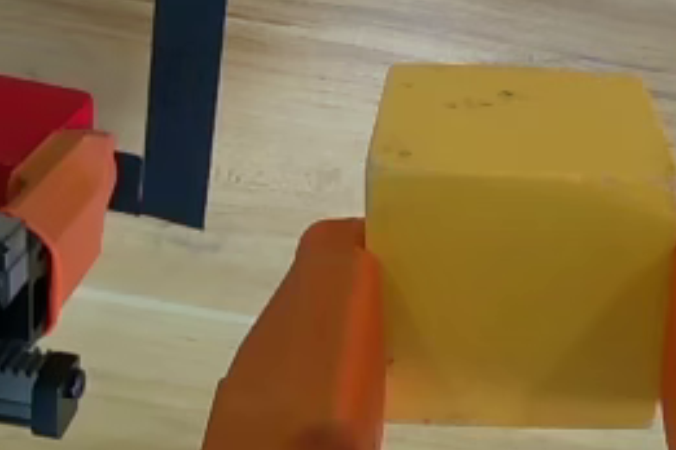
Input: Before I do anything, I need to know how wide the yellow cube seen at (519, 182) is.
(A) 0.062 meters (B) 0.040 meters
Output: B
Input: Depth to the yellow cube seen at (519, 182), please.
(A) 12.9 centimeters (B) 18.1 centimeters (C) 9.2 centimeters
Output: A
